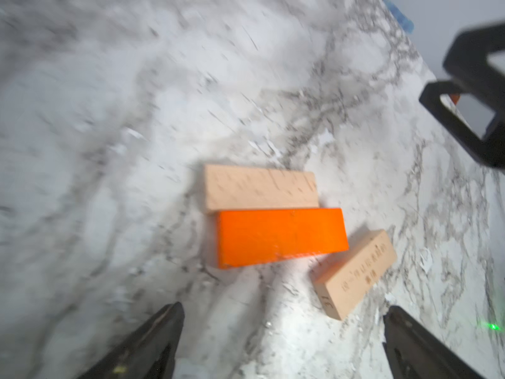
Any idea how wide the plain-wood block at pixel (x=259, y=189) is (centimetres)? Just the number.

2.6

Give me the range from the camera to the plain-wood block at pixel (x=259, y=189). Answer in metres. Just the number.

0.135

